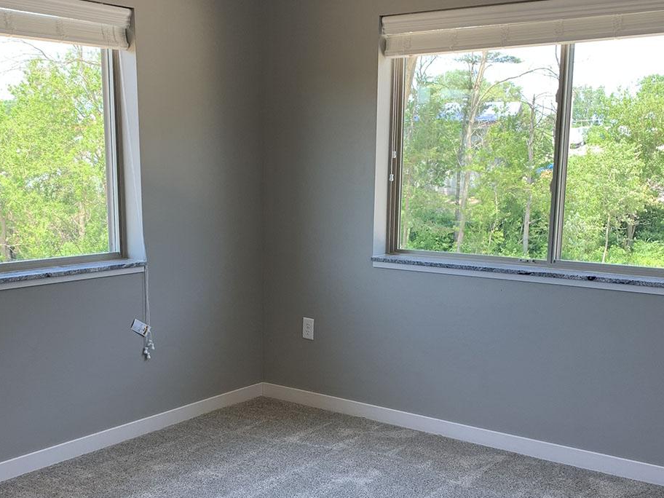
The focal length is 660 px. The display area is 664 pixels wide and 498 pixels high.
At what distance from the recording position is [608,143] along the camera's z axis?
9.74 ft

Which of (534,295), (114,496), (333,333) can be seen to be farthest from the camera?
(333,333)

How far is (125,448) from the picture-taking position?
3.08 m

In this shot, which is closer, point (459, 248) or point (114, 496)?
point (114, 496)

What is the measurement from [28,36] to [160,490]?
1949mm

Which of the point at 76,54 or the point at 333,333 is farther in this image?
the point at 333,333

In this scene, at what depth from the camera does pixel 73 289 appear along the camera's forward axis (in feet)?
9.59

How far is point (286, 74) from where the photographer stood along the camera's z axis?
3646mm

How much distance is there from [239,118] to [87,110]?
859mm

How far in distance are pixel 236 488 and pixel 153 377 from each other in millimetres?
851

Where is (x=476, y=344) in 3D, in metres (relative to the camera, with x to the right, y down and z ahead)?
(0.69, 0.46, 3.23)

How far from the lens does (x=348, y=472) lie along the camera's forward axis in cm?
288

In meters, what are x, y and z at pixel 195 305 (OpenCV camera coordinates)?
(-0.73, 0.30, 3.50)

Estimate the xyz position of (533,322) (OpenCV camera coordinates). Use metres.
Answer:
(0.92, 0.34, 3.08)

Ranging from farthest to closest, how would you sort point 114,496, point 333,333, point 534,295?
point 333,333, point 534,295, point 114,496

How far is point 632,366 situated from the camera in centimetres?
288

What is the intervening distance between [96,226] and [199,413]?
115 cm

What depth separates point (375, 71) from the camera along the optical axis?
3.37 m

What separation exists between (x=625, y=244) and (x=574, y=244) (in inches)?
8.3

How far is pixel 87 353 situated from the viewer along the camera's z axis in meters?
3.01

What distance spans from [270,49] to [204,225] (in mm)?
1054

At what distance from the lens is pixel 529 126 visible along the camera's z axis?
314 centimetres
